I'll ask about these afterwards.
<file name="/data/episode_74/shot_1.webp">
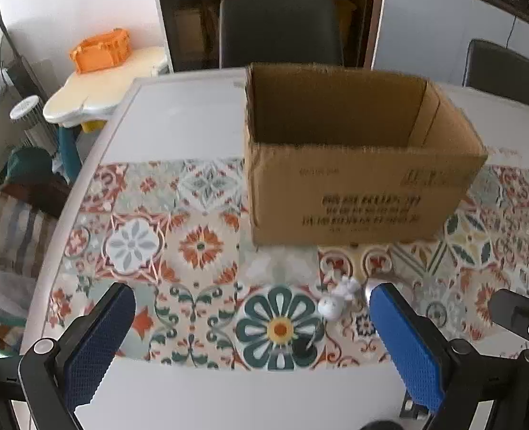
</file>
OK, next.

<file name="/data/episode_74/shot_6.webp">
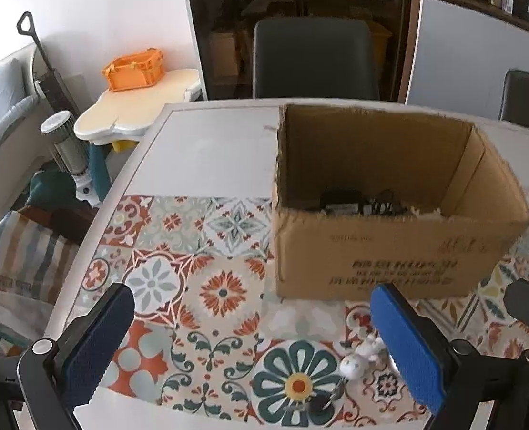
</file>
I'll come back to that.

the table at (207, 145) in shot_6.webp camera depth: 0.51 metres.
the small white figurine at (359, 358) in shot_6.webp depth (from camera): 0.25 metres.
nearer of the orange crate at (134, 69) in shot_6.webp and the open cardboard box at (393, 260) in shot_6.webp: The open cardboard box.
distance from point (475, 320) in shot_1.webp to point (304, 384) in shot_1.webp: 0.22 metres.
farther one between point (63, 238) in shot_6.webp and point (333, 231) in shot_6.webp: Point (63, 238) in shot_6.webp.
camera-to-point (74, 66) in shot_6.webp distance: 1.40 metres.
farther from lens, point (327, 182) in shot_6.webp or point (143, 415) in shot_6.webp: Point (327, 182) in shot_6.webp.
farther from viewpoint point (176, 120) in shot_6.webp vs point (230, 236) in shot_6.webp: Point (176, 120) in shot_6.webp.
